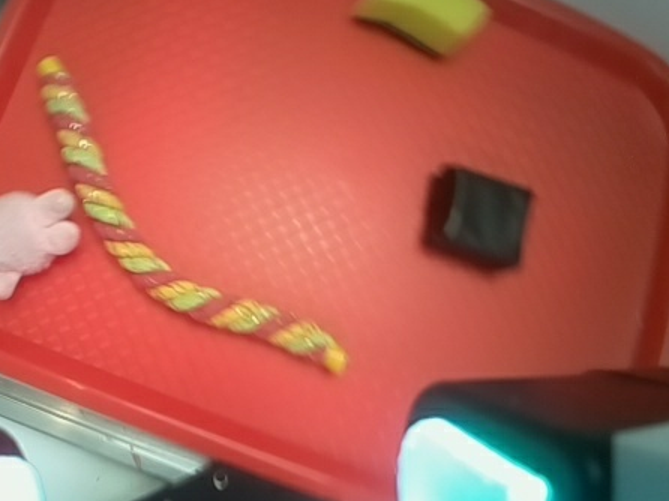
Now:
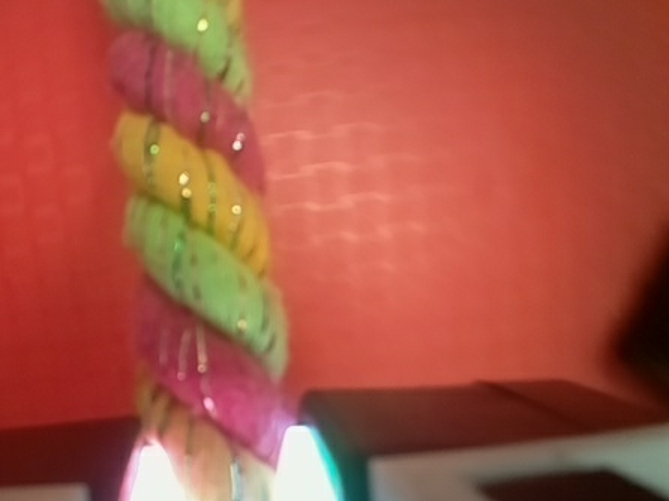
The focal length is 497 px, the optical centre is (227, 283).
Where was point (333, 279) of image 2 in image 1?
[283, 252]
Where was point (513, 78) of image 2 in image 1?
[333, 145]
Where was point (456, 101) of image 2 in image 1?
[311, 162]
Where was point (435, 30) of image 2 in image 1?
[293, 137]
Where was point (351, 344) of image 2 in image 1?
[300, 278]
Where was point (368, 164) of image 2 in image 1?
[282, 200]
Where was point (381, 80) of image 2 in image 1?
[276, 164]
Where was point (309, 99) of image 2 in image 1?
[249, 181]
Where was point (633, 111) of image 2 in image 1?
[395, 138]
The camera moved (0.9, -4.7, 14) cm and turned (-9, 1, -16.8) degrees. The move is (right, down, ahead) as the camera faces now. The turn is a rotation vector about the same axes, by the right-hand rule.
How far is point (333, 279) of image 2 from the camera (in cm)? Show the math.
In image 1: (283, 252)
Lens distortion: small
With the camera's turn undone = (283, 252) rotated by (9, -1, 16.8) degrees = (294, 190)
Disparity in y = 190 - 279 = -89 px
Pixels from centre = 190 - 283 = -93 px
Depth = (focal length × move down - pixels from centre × move ahead) / disparity = (497 × (-4.7) - (-93) × 14) / (-89) = (-2335.9 - (-1302)) / (-89) = -1033.9 / (-89) = 11.6 cm
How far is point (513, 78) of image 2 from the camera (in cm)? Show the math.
In image 1: (333, 145)
Lens distortion: too large to triangulate
Depth ≈ 11.4 cm
